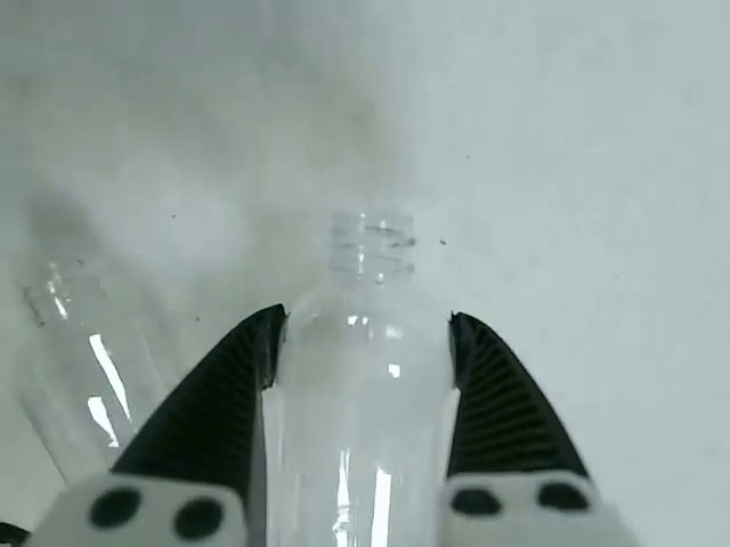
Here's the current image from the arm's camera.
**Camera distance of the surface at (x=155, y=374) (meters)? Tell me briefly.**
0.186 meters or so.

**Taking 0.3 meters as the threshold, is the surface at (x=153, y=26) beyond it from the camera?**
No

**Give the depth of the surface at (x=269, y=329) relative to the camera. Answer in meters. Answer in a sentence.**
I'd say 0.126 meters.

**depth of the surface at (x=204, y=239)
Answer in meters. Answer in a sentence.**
That's 0.167 meters.

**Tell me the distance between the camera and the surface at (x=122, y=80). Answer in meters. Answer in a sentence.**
The camera is 0.148 meters from the surface at (x=122, y=80).

